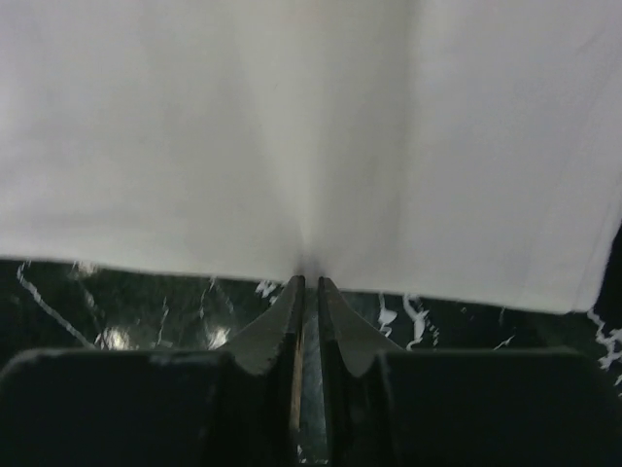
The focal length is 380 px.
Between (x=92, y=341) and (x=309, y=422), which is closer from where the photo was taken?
(x=92, y=341)

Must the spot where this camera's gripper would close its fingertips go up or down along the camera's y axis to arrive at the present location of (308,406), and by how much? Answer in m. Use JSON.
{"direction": "down", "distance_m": 0.064}

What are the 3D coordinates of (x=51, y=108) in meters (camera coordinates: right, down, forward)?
(-0.085, -0.042, 0.122)

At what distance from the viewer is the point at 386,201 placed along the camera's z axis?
140 mm

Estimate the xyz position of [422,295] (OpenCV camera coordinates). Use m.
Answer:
(0.045, 0.024, 0.159)

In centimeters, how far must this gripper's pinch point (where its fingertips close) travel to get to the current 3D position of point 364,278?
2.3

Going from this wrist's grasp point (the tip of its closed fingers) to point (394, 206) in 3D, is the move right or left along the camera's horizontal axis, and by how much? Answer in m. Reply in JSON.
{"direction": "right", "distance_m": 0.031}

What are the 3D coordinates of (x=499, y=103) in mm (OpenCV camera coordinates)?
(61, -44, 124)

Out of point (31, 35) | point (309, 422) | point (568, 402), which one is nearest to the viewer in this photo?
point (568, 402)

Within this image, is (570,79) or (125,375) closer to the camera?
(125,375)

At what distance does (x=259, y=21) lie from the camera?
11.4cm

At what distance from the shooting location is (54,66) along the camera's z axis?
0.116 metres

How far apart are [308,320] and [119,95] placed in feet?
0.353

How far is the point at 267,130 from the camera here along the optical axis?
0.423 feet

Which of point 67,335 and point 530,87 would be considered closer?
point 530,87

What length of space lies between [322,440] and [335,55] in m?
0.183

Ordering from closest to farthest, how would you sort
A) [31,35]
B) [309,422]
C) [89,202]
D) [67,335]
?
[31,35]
[89,202]
[67,335]
[309,422]

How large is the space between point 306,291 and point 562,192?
0.102m

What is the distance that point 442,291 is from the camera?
158 mm

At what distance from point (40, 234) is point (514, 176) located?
0.580ft

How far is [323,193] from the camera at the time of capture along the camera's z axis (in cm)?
13.8

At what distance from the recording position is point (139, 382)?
0.033 m

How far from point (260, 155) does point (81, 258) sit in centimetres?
8.4

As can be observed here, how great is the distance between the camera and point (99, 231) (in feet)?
0.468

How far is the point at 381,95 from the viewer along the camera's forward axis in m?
0.125

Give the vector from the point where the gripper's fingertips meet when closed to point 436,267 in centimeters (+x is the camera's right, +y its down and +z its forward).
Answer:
(5.0, -0.8, 0.3)

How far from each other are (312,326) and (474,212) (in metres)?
0.079
